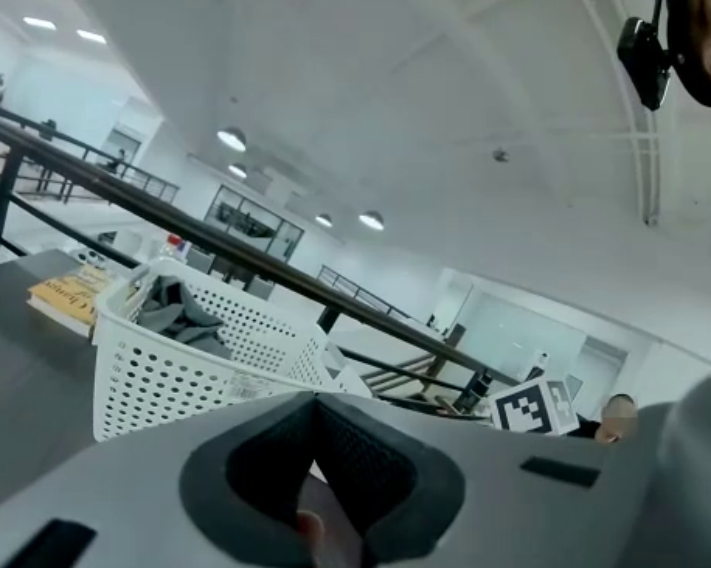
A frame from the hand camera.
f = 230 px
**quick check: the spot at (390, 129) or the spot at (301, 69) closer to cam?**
spot at (301, 69)

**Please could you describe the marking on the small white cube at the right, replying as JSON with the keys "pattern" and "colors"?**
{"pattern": "square blocky fiducial marker", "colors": ["black", "white"]}

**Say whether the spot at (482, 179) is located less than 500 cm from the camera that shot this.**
yes

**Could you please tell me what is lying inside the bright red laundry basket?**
The basket is white; it holds grey cloth.

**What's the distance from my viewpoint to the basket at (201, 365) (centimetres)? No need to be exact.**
19

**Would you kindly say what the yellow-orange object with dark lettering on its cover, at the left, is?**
It appears to be a book.

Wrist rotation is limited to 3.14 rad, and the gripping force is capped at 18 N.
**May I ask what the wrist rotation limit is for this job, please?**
3.14 rad

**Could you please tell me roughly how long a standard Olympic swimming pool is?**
50 metres

